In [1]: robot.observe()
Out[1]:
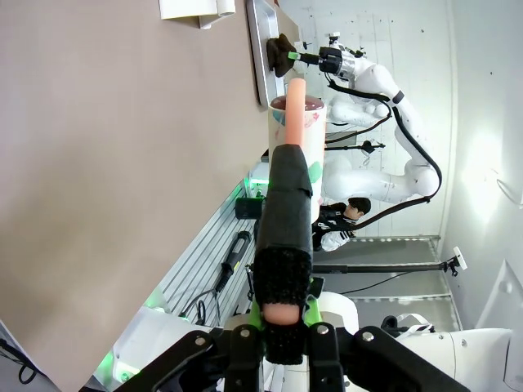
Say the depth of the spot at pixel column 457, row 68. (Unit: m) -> 3.0
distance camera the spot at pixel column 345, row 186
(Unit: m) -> 1.1
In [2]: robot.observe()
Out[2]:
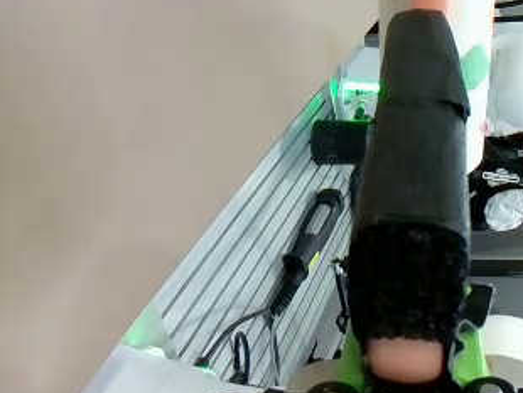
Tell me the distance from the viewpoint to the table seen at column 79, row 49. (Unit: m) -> 0.3
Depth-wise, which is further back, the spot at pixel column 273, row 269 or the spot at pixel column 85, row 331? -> spot at pixel column 273, row 269
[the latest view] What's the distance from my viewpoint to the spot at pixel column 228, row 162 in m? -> 0.5
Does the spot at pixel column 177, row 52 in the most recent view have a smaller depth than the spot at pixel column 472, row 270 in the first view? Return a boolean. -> True
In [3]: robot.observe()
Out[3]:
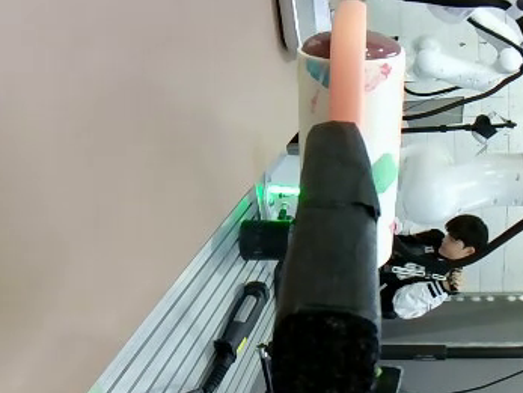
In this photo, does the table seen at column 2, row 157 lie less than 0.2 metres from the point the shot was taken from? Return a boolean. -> False
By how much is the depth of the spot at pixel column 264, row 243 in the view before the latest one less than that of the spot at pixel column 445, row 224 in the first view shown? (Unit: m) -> 3.1
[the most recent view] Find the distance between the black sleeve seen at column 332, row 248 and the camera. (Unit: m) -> 0.1
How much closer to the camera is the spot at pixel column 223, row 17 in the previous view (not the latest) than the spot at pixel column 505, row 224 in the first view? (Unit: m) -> 1.7
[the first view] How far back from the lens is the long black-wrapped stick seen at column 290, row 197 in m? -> 0.1
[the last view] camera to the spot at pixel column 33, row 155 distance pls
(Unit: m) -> 0.3
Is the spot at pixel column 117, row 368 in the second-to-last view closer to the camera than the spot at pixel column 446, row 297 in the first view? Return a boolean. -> True
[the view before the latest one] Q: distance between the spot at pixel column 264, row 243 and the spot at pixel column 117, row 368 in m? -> 0.4
